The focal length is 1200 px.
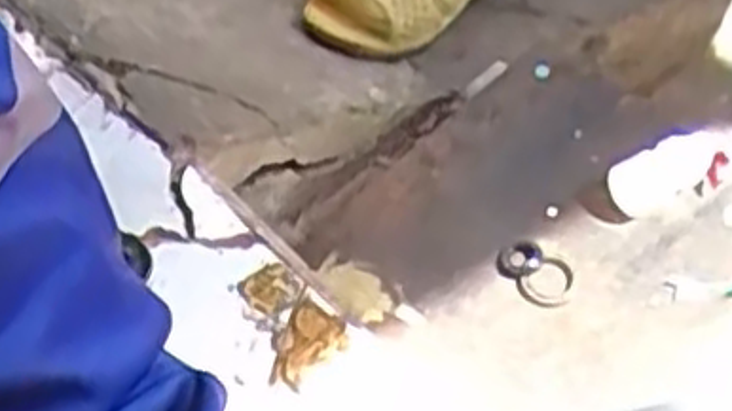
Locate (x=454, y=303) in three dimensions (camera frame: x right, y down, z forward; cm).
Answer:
(6.2, 6.9, 84.1)

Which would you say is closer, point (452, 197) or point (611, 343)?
point (611, 343)

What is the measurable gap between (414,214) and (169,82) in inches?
8.14

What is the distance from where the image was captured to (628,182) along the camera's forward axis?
883 mm

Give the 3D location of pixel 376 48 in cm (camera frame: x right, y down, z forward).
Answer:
(0.9, -13.7, 103.6)

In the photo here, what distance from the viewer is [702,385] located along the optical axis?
2.629ft

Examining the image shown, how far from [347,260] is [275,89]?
15.5cm

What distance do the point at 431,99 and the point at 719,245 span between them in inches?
11.20

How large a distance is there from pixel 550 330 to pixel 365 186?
0.635ft

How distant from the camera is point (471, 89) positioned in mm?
1034

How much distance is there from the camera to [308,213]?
3.109 feet

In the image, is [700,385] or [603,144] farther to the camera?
[603,144]

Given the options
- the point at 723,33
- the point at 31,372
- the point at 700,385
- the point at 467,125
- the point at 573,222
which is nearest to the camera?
the point at 31,372

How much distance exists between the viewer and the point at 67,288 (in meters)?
0.273

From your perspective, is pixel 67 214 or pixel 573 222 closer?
pixel 67 214

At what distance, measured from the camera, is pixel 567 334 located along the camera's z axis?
82.1 cm

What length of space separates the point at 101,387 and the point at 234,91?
641 millimetres

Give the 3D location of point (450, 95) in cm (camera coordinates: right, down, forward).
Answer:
(7.2, -9.4, 102.3)

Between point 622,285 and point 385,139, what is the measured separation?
255 millimetres

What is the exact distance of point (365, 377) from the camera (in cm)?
71.4

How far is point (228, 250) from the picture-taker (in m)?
0.752

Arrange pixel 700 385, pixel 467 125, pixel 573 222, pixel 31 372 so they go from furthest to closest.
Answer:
1. pixel 467 125
2. pixel 573 222
3. pixel 700 385
4. pixel 31 372

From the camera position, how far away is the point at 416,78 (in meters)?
1.041
